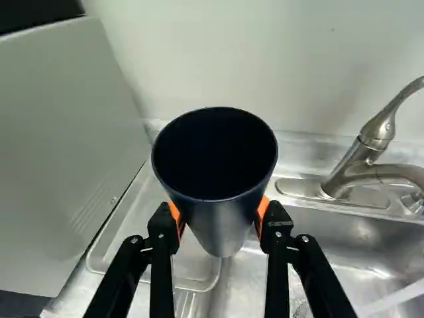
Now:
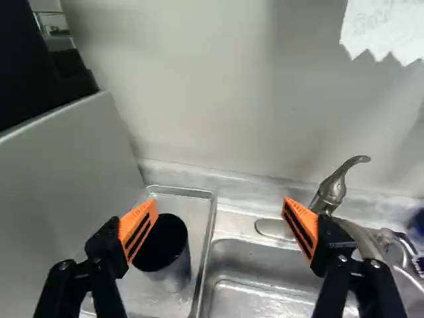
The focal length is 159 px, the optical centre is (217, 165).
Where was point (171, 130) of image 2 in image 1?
[177, 76]
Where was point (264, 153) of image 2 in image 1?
[288, 99]
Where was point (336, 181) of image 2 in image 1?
[385, 120]
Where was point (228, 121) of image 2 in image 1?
[245, 57]
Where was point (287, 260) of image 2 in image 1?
[311, 221]
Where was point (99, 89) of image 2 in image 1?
[84, 14]
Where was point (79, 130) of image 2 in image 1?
[65, 61]
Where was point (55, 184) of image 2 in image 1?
[43, 125]
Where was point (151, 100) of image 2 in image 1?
[150, 35]
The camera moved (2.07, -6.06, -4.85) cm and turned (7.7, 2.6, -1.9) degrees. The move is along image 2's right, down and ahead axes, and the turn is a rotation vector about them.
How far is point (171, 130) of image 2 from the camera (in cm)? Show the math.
Match in image 1: (177, 76)
Lens distortion: small
Corrected for the turn = (177, 76) rotated by (-7.7, -2.6, 1.9) degrees = (175, 100)
Disparity in y = 100 - 130 = -30 px
Pixels from centre = 100 - 165 = -65 px
Depth = (focal length · move down - pixels from centre · move ahead) / disparity = (159 · (-6.06) - (-65) · (-4.85)) / (-30) = (-963.54 - 315.25) / (-30) = -1278.79 / (-30) = 42.6 cm
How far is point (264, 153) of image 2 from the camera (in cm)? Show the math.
Match in image 1: (288, 99)
Lens distortion: small
Corrected for the turn = (288, 99) rotated by (-7.7, -2.6, 1.9) degrees = (278, 126)
Disparity in y = 126 - 153 = -27 px
Pixels from centre = 126 - 165 = -39 px
Depth = (focal length · move down - pixels from centre · move ahead) / disparity = (159 · (-6.06) - (-39) · (-4.85)) / (-27) = (-963.54 - 189.15) / (-27) = -1152.69 / (-27) = 42.7 cm
